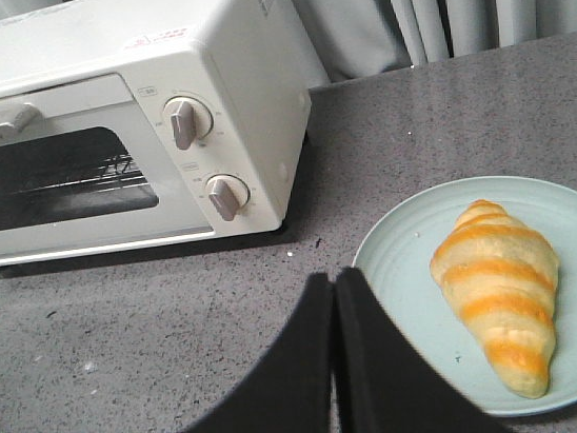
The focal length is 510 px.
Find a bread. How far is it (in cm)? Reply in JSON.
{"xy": [494, 269], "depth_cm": 33.7}
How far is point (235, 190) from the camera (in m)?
0.428
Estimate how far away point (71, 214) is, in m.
0.486
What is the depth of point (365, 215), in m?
0.481
